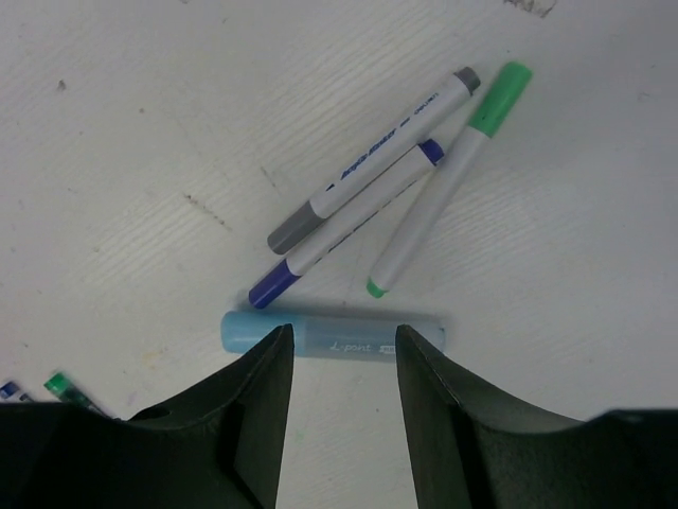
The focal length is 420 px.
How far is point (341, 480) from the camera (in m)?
0.266
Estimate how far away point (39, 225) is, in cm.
22.6
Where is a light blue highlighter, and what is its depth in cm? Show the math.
Position in the image: (321, 336)
Endpoints: (331, 358), (333, 318)
Span in the image = sqrt((333 - 331)**2 + (358 - 318)**2) = 40 px
True span ~ 2.1 cm
Depth = focal length * true span / span in the image = 420 * 2.1 / 40 = 22.1 cm
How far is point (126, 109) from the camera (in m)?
0.201
